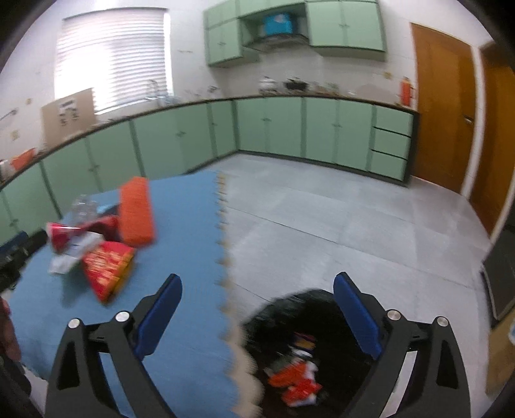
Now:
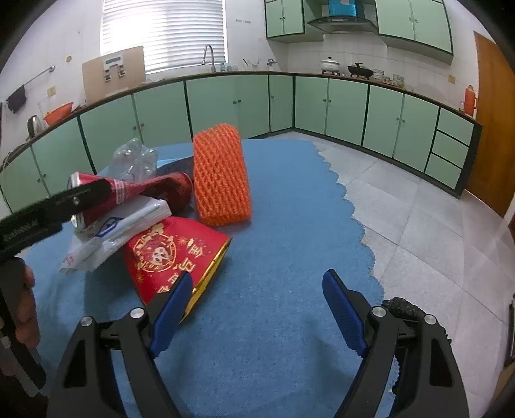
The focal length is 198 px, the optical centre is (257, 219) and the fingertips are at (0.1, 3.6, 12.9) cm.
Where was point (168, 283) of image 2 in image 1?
[103, 276]
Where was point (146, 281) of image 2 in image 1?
[92, 276]
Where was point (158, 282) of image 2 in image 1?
[98, 276]
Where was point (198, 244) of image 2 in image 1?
[119, 255]
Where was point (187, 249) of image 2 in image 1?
[113, 258]
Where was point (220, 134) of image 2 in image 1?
[134, 186]
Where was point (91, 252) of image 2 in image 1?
[64, 263]
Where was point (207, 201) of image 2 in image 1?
[126, 230]
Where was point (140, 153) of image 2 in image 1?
[87, 204]
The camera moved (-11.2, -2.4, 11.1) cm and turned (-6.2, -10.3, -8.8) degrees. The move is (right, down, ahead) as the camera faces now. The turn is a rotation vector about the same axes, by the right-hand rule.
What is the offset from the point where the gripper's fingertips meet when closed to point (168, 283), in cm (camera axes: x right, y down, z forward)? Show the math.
In image 1: (103, 276)
Lens distortion: too large to triangulate
Depth by eye ≈ 13.0 cm
Right of the camera ≈ -6.6 cm
Down from the camera ≈ 4.8 cm
From the fingertips = (right, down, depth) − fingertips = (-6.6, 4.8, 13.0) − (0.1, 3.6, 12.9) = (-6.7, 1.2, 0.1) cm
Between the fingers? no
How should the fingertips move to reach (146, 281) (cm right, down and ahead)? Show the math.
In image 1: (92, 276)
Lens distortion: too large to triangulate
Depth by eye ≈ 12.8 cm
Right of the camera ≈ -8.5 cm
Down from the camera ≈ 4.7 cm
From the fingertips = (right, down, depth) − fingertips = (-8.5, 4.7, 12.8) − (0.1, 3.6, 12.9) = (-8.6, 1.1, -0.1) cm
Between the fingers? no
